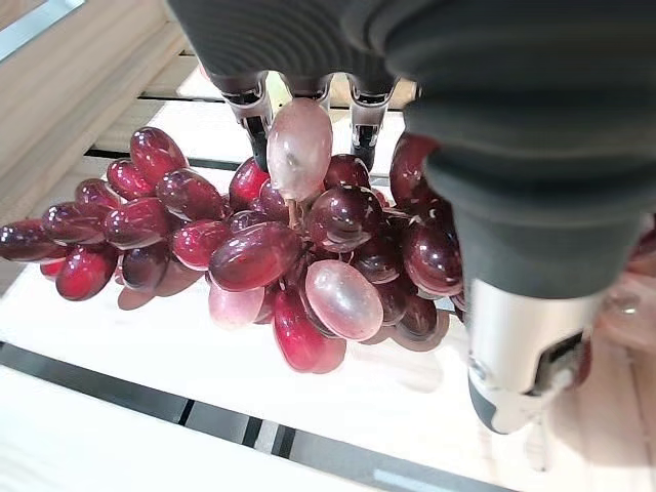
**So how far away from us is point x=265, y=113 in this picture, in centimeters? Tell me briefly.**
From the viewpoint of this photo, point x=265, y=113 is 13.1 cm away.

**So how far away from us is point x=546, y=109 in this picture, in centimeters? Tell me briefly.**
From the viewpoint of this photo, point x=546, y=109 is 4.4 cm away.

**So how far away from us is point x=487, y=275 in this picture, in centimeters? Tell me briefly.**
From the viewpoint of this photo, point x=487, y=275 is 6.4 cm away.

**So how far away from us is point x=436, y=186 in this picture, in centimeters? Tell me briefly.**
From the viewpoint of this photo, point x=436, y=186 is 6.3 cm away.

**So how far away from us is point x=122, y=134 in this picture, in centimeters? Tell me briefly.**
From the viewpoint of this photo, point x=122, y=134 is 26.7 cm away.

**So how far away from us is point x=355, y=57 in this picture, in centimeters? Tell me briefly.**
From the viewpoint of this photo, point x=355, y=57 is 7.3 cm away.

